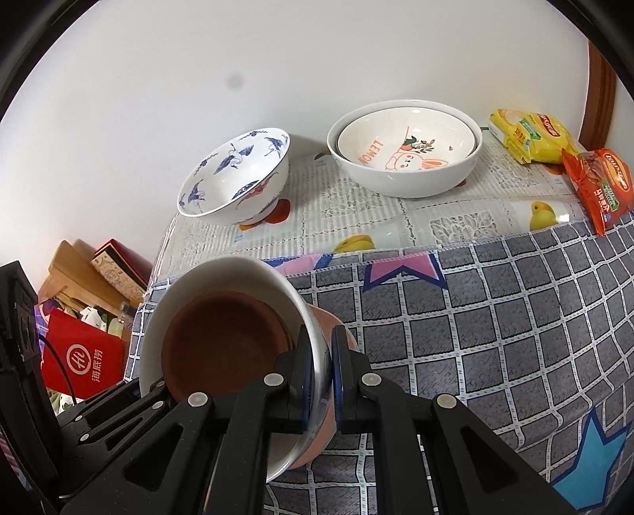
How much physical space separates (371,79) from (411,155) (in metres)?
0.136

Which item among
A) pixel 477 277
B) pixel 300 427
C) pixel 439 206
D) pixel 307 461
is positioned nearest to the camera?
pixel 300 427

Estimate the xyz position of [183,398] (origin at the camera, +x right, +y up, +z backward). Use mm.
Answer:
(-72, -66, -98)

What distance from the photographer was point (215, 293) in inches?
4.85

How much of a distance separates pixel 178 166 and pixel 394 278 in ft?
1.404

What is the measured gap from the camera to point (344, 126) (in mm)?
303

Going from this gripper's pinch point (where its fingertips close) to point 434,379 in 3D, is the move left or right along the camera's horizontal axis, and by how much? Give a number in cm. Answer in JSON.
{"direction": "right", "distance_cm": 9.1}

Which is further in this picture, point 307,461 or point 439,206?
point 439,206

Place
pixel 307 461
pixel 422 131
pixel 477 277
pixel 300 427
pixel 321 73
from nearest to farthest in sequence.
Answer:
pixel 300 427, pixel 307 461, pixel 477 277, pixel 321 73, pixel 422 131

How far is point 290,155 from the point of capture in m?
0.388

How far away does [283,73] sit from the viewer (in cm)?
26.7

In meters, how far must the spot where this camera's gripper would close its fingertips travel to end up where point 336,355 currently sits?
0.038

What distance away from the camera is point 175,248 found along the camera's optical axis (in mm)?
375

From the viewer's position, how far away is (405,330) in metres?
0.201

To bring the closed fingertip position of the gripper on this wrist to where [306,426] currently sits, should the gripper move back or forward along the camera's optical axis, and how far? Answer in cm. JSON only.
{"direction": "back", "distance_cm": 6.4}

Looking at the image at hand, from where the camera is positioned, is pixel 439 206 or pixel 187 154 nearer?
pixel 439 206

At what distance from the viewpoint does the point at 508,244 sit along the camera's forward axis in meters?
0.204

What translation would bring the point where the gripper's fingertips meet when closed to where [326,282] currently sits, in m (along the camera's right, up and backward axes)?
(0.003, 0.024, -0.113)

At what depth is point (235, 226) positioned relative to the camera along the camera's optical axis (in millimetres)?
351

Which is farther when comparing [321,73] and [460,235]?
[321,73]

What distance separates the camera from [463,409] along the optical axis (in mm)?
59

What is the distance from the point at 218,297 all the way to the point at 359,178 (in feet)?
0.646

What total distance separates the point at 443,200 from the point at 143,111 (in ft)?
1.606

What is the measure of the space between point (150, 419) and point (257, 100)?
15.72 inches

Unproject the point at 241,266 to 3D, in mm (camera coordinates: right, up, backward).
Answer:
(-44, 2, -129)

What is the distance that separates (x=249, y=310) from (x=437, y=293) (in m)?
0.169

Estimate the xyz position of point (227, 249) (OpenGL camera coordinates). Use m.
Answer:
(-0.134, 0.029, -0.328)
